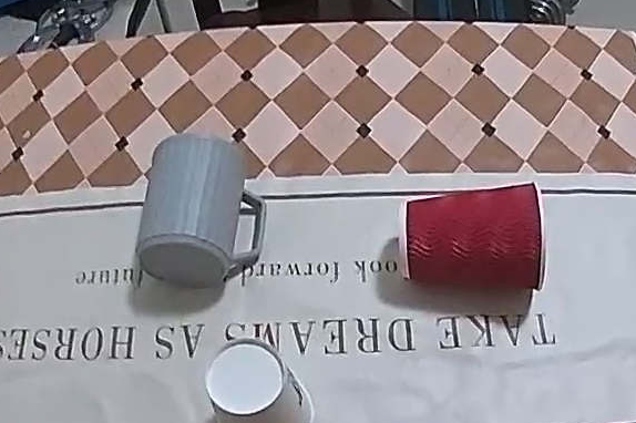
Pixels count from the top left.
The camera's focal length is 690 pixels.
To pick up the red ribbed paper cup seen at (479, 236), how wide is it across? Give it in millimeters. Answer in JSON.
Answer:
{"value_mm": 74}
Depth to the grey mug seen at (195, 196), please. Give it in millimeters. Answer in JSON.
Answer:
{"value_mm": 500}
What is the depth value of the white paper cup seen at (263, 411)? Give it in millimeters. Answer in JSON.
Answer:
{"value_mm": 418}
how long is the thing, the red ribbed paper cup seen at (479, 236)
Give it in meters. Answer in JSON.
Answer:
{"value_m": 0.105}
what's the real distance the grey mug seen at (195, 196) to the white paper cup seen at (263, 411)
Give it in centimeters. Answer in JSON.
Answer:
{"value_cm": 18.4}
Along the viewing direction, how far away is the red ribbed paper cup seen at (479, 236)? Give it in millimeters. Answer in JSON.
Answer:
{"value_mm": 508}
